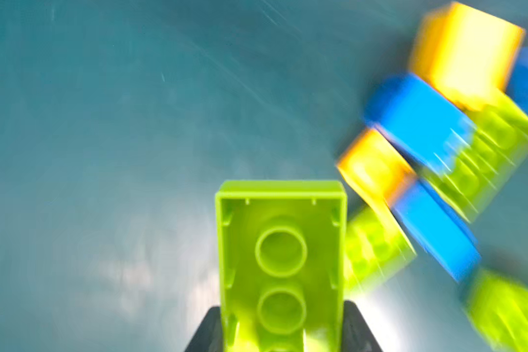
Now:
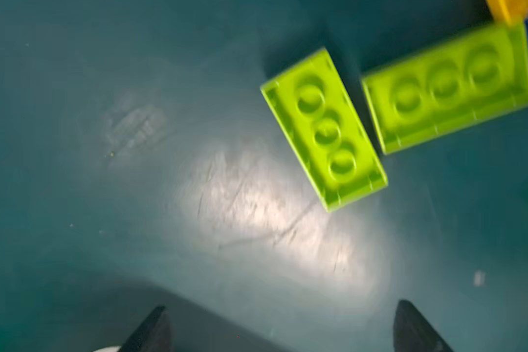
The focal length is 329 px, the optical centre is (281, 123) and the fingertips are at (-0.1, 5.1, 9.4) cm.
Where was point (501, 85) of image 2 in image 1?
[392, 250]
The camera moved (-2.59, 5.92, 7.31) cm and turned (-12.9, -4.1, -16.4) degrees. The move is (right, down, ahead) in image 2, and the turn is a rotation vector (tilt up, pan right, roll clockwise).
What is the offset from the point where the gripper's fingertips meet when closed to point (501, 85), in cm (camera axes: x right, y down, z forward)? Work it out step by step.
In image 1: (392, 250)
Lens distortion: small
Without the rotation = (392, 250) rotated by (12.9, 4.1, 16.4) degrees = (381, 201)
Shift in x = 381 - 501 = -120 px
Pixels from centre = 381 - 281 = 100 px
Depth = (focal length * move right - pixels from centre * move ahead) / shift = (329 * (-2.59) - 100 * 7.31) / (-120) = (-852.11 - 731) / (-120) = -1583.11 / (-120) = 13.2 cm
Right of the camera = (x - centre x) * depth / focal length = (501 - 281) * 13.2 / 329 = 8.8 cm
Down from the camera = (y - centre y) * depth / focal length = (85 - 123) * 13.2 / 329 = -1.5 cm
From the fingertips = (right, down, depth) - fingertips = (8.8, -1.5, 13.2) - (-0.1, 5.1, 9.4) = (8.9, -6.6, 3.8) cm
Would the fingertips close on that exact spot? no
